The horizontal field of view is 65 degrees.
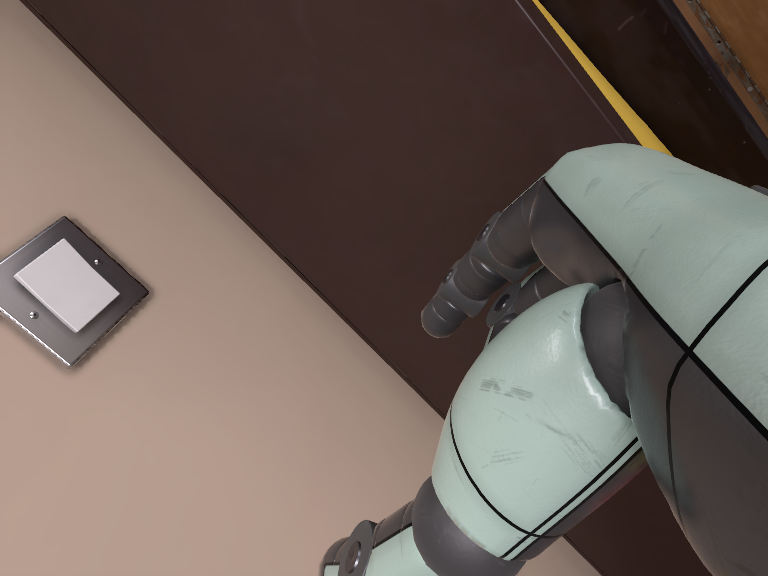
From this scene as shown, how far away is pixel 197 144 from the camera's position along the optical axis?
0.494m

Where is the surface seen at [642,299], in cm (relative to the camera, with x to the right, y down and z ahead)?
(3.3, 0.1, 7.8)

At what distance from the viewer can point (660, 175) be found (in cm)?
10.0

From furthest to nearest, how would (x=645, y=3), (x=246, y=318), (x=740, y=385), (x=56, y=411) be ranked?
1. (x=645, y=3)
2. (x=246, y=318)
3. (x=56, y=411)
4. (x=740, y=385)

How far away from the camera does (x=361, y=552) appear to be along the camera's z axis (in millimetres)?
131

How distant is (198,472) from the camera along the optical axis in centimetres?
45.8

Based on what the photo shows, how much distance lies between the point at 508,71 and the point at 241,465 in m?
0.353

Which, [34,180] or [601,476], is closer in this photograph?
[601,476]

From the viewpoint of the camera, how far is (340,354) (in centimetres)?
58.5

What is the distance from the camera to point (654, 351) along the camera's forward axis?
7.1 cm

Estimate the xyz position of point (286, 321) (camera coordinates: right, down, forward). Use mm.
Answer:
(-91, 31, 559)

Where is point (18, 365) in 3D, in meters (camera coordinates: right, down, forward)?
(-0.249, 0.053, 0.408)

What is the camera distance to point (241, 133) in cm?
46.7

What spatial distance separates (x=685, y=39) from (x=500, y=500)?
2.458ft

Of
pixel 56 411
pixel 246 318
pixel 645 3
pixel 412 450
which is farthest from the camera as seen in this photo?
pixel 645 3

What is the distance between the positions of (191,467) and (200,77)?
29.4 cm

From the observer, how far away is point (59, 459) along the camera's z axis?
1.324 feet

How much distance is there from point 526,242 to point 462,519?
0.079 metres

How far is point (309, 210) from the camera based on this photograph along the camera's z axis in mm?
490

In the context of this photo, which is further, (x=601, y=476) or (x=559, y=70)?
(x=559, y=70)

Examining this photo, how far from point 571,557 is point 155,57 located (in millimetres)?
663

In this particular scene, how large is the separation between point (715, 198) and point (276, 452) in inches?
18.38
